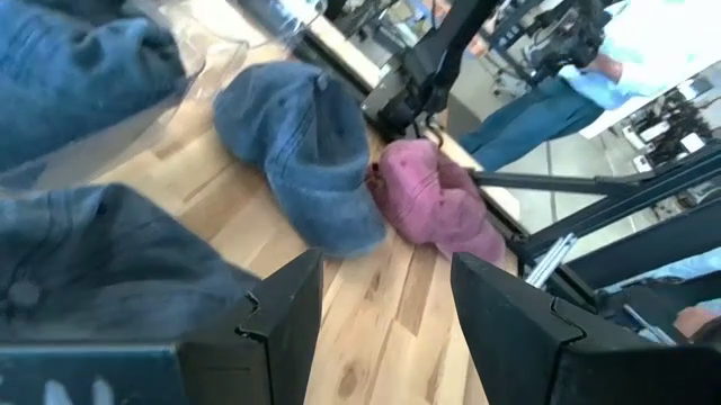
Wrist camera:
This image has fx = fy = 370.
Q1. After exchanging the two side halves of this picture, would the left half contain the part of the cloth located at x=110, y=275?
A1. no

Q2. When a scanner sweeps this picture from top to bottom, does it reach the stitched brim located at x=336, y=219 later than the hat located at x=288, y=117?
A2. yes

